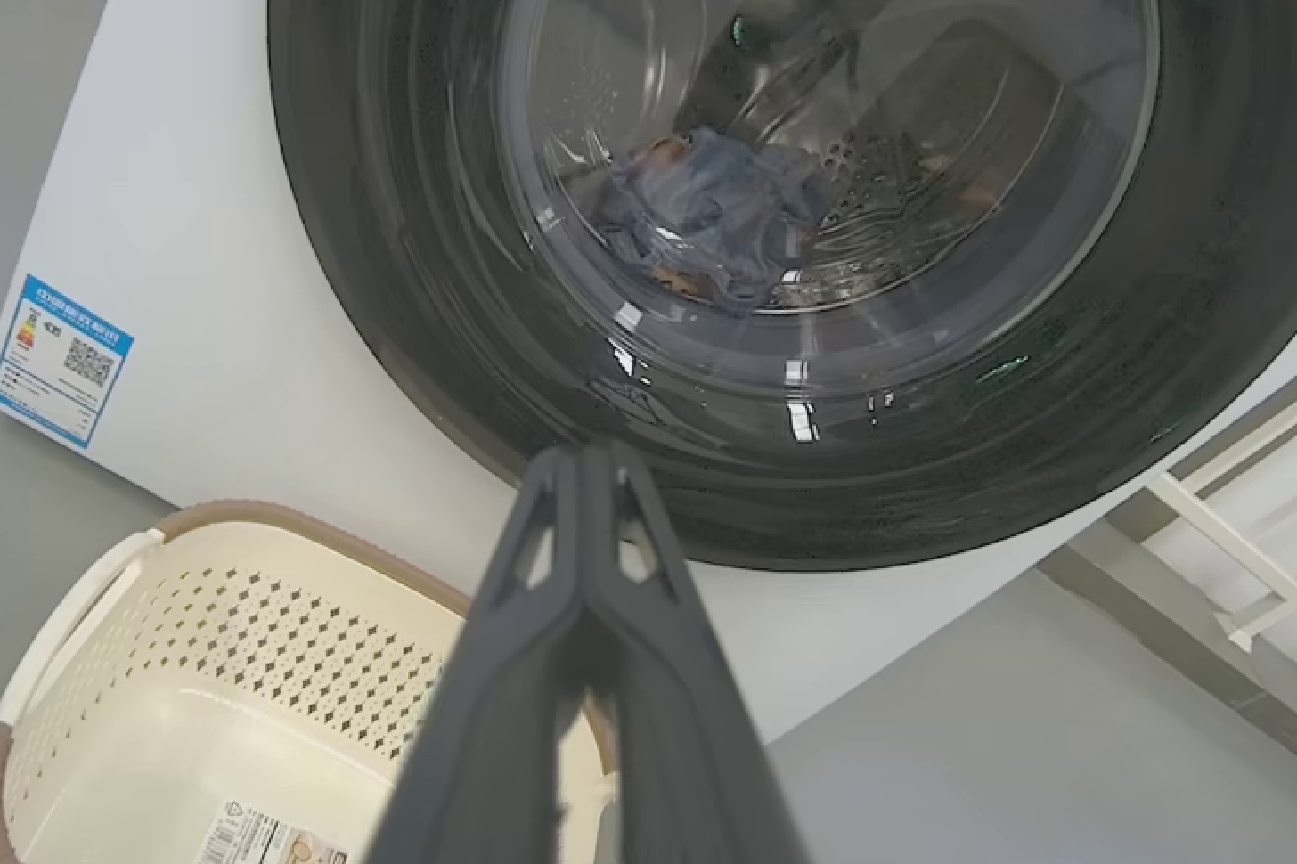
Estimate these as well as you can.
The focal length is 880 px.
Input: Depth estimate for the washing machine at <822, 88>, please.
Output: 15.9 inches
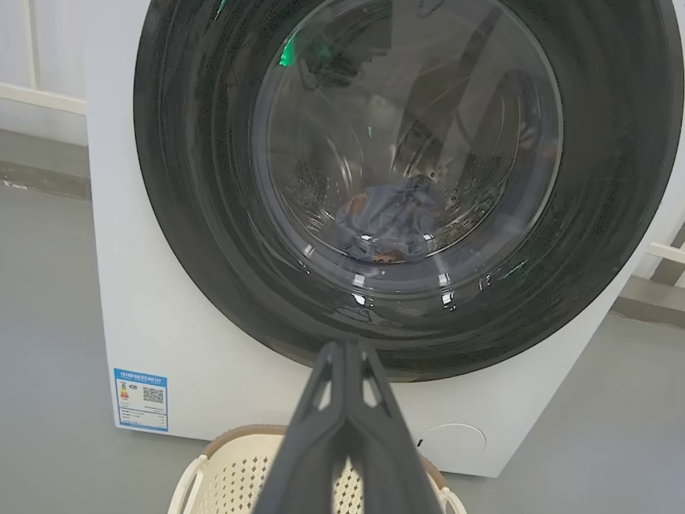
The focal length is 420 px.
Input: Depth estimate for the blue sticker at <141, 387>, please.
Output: 20.4 inches
